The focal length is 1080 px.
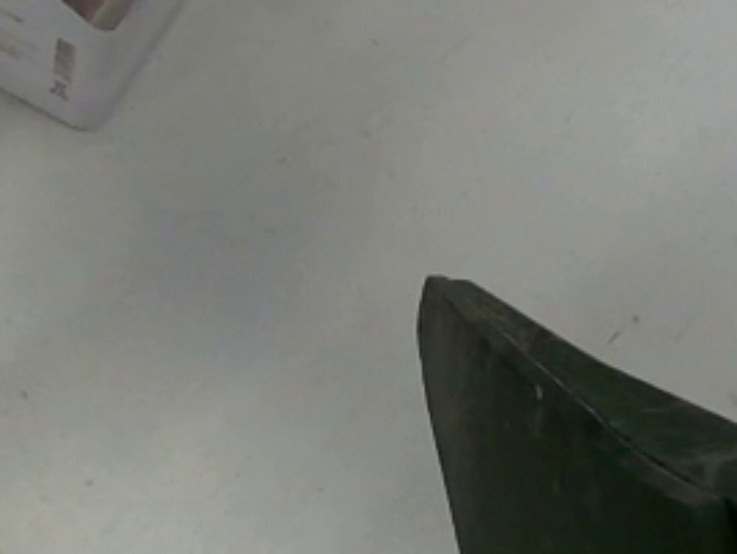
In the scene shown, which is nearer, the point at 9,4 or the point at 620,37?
the point at 9,4

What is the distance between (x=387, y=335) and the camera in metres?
0.428

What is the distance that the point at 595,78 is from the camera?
51.0cm

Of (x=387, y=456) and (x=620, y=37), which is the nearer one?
(x=387, y=456)

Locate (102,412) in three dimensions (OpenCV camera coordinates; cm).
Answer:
(-9.5, 4.9, 38.1)

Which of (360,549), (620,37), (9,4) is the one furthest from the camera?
(620,37)

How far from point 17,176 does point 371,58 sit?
6.52 inches

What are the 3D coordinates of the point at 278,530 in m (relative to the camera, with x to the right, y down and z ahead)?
(-0.033, 0.088, 0.386)

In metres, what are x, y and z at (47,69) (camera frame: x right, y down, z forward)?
(-0.118, -0.077, 0.383)

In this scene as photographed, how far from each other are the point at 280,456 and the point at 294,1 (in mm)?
204

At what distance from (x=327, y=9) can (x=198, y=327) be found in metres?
0.164

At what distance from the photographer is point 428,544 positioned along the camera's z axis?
402mm

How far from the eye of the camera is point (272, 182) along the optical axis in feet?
1.436

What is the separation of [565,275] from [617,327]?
28 millimetres

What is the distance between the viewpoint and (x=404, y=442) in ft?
1.358

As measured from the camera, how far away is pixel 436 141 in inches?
18.52

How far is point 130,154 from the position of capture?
422mm

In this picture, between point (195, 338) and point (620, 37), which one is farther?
point (620, 37)

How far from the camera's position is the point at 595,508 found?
9.7 centimetres

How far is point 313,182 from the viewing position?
1.456 feet

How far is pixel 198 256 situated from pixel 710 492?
1.130 feet

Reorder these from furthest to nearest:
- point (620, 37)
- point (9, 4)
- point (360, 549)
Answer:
point (620, 37) > point (360, 549) > point (9, 4)

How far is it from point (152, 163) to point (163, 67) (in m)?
0.046
